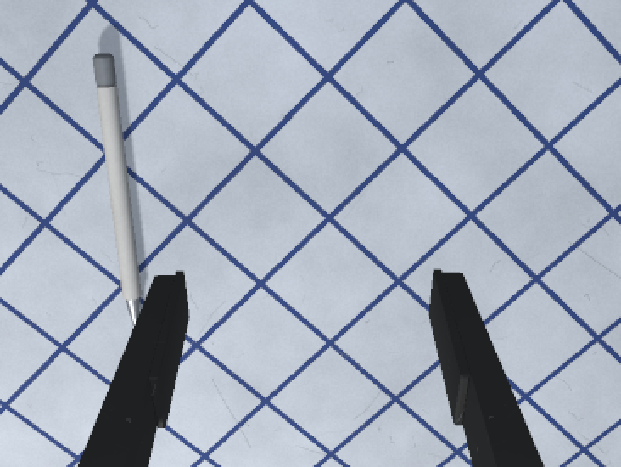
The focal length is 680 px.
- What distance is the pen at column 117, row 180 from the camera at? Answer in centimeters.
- 24.4 cm
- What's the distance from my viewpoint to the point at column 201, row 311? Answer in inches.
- 10.7 in
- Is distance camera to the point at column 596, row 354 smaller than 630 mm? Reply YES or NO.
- YES
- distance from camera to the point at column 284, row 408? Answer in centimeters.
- 29.0 cm
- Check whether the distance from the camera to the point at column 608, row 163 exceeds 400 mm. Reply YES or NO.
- NO
